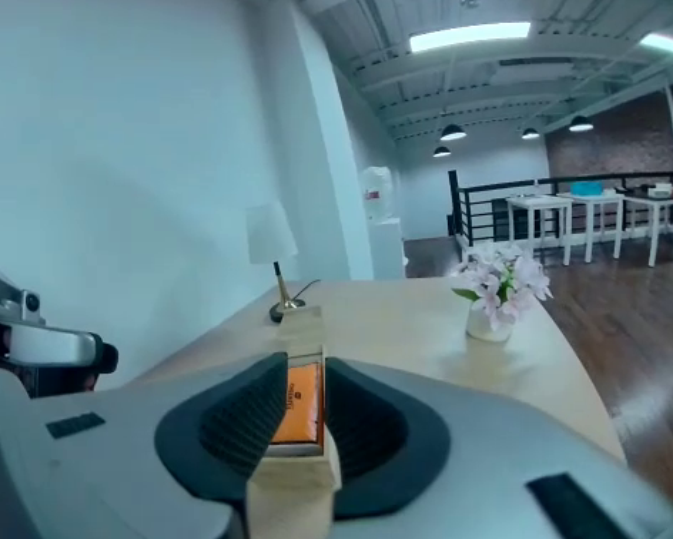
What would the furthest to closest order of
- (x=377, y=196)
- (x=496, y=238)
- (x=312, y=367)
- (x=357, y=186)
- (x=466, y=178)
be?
1. (x=466, y=178)
2. (x=496, y=238)
3. (x=377, y=196)
4. (x=357, y=186)
5. (x=312, y=367)

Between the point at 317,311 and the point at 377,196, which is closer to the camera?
the point at 317,311

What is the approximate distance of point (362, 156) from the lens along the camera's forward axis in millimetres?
2979

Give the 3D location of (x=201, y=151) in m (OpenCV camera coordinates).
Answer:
(-0.509, -0.448, 0.654)

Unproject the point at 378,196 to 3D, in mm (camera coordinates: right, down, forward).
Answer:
(363, -615, 1750)

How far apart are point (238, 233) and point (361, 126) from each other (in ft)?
10.46

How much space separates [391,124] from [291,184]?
4.59m

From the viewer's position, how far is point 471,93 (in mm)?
3149

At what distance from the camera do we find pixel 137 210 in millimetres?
464

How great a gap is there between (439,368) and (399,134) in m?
5.64

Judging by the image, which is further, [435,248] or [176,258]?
[435,248]

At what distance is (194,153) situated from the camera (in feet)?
2.06

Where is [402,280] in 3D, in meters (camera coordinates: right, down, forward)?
(0.261, 0.044, 0.841)

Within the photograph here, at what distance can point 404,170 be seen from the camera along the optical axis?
4.92 m

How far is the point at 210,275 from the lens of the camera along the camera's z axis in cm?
71.3

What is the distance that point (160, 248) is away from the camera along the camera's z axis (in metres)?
0.54

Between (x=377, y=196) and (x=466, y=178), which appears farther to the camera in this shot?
(x=466, y=178)

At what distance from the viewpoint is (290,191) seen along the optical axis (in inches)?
46.72

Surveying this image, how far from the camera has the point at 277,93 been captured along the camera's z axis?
3.317 ft

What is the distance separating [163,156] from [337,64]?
3.00 metres

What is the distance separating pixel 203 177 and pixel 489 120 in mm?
5892

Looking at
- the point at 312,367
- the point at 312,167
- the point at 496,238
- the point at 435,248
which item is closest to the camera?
the point at 312,367

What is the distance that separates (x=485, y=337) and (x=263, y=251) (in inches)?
24.16
